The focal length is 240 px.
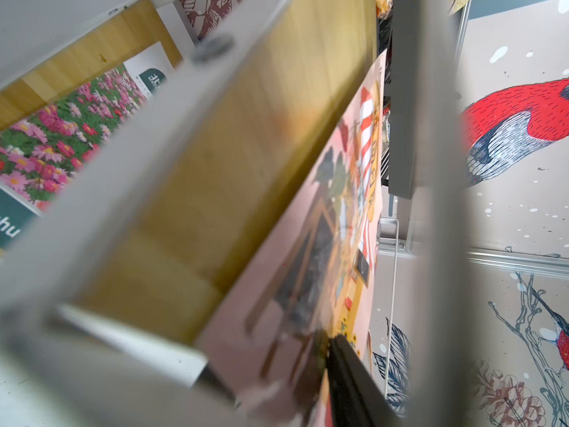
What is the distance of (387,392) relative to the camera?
2.019 feet

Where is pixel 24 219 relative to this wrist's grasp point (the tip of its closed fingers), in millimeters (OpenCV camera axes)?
(-148, -46, 40)

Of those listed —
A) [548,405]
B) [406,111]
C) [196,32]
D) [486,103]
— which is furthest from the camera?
[548,405]

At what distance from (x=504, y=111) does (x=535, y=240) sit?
15.48 inches

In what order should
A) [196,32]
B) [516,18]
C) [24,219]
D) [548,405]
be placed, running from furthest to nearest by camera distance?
1. [548,405]
2. [196,32]
3. [516,18]
4. [24,219]

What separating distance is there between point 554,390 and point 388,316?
0.347 meters

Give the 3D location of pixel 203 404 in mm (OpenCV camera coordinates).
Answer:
(-21, 47, 63)

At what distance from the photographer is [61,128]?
0.148 meters

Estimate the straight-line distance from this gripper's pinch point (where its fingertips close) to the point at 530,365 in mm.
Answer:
792

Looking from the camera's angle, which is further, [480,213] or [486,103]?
[480,213]

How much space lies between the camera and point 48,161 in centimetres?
14.3

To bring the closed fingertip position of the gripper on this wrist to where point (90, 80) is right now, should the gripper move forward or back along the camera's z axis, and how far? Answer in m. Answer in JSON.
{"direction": "forward", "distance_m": 0.064}

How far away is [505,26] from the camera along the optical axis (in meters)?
0.342

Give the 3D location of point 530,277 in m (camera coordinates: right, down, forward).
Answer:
(0.670, 0.163, 0.653)

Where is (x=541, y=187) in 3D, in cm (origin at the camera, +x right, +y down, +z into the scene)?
(54.7, -5.1, 50.7)

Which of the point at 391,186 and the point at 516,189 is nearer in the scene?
the point at 391,186

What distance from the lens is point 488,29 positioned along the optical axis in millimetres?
349

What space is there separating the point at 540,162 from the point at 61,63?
72.1 centimetres

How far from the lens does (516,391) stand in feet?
1.797

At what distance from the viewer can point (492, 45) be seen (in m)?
0.362

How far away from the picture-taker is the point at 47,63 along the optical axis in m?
0.141

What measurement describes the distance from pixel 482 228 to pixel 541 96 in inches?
14.01

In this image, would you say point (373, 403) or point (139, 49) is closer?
point (373, 403)

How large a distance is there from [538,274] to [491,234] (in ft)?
0.528

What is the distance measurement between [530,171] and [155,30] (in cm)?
68.3

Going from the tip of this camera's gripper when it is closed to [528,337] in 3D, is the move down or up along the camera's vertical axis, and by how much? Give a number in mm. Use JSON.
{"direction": "down", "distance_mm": 236}

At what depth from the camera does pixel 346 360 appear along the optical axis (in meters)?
0.078
